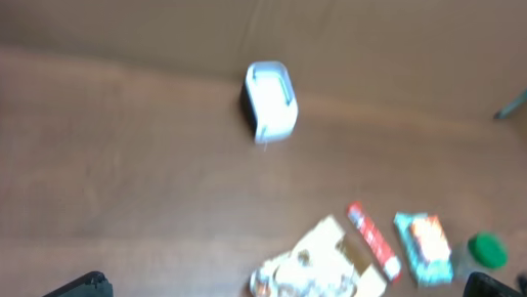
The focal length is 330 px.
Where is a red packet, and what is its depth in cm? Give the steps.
Location: (384, 253)
Endpoints: (351, 204), (399, 276)
Span in pixels = sqrt((399 - 351)^2 + (276 - 204)^2) = 87 px
Real span: about 15.4 cm
Distance = focal length * real span / span in pixels = 330 * 15.4 / 87 = 58.4 cm
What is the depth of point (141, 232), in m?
0.491
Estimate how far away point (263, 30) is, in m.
0.655
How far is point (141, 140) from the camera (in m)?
0.574
